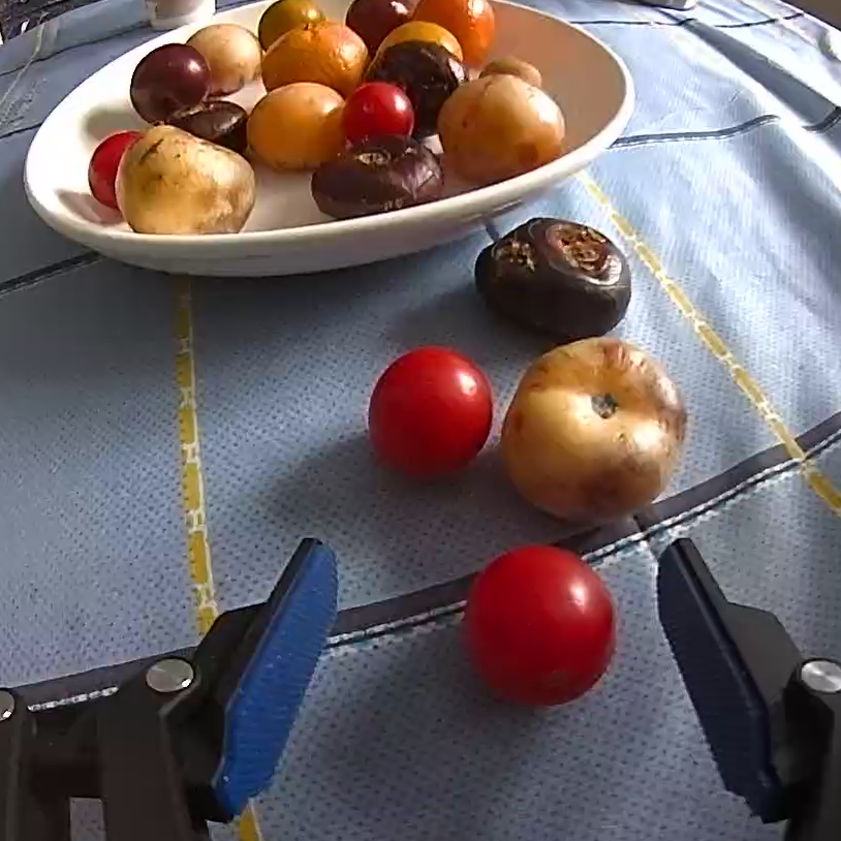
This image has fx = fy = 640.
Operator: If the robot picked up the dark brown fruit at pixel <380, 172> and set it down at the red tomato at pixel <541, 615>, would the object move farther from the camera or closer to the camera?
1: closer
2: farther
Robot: 1
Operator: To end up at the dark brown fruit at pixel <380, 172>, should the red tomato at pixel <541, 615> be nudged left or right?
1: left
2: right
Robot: 1
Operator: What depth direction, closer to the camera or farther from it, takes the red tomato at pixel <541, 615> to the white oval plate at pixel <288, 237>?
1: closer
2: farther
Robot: 2
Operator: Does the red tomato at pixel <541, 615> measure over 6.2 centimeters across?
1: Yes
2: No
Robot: 2
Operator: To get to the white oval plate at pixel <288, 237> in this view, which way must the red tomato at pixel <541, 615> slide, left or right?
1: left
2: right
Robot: 1
